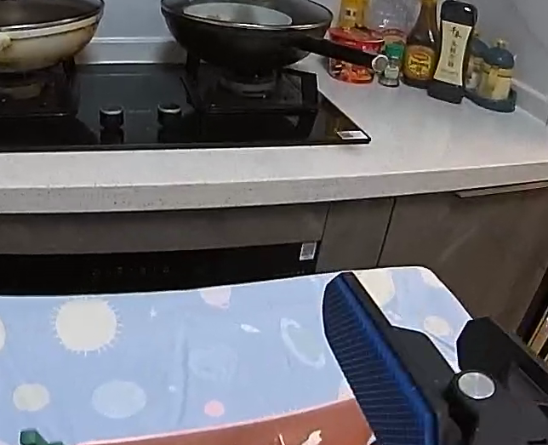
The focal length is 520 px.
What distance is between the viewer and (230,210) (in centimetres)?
74.0

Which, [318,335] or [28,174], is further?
[28,174]

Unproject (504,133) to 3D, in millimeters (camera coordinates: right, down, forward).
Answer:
(488, -161, 1010)

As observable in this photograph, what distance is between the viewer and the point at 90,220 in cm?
68.1

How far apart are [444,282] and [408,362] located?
0.963 m

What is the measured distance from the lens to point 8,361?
1.467 feet

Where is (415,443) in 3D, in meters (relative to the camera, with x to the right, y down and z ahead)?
(0.026, 0.038, 0.083)

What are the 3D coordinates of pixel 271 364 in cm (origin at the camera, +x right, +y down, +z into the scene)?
(0.2, 14.4, 52.2)

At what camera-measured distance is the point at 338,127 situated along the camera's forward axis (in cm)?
89.5

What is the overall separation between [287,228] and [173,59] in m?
0.569

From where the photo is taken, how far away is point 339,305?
118 mm

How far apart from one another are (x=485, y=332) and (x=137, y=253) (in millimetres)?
656

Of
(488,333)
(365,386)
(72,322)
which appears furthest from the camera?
(72,322)

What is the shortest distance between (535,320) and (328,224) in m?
0.780

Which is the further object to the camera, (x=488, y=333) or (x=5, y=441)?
(x=5, y=441)

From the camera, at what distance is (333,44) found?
737 millimetres

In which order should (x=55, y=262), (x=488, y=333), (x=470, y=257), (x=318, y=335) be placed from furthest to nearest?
(x=470, y=257)
(x=55, y=262)
(x=318, y=335)
(x=488, y=333)

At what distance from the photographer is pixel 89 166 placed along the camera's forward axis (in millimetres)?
688

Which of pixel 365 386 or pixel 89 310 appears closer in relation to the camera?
pixel 365 386

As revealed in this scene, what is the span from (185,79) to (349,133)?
14.41 inches

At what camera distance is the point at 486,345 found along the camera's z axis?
5.31 inches

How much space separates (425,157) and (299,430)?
627 millimetres

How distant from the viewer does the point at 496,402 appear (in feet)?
0.278
